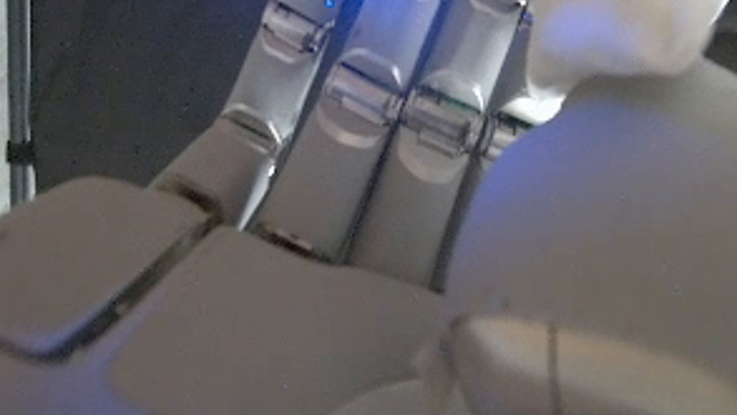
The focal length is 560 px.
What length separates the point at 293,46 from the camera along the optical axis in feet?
0.380

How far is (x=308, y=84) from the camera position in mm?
116

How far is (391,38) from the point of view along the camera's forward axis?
0.351ft

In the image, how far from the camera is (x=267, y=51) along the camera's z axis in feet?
0.382

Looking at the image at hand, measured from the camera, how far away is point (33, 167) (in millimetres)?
699

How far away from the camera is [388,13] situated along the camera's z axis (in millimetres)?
107

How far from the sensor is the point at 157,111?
0.635 meters

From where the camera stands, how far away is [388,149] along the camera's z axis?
10.9 centimetres

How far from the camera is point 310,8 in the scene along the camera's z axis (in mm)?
115
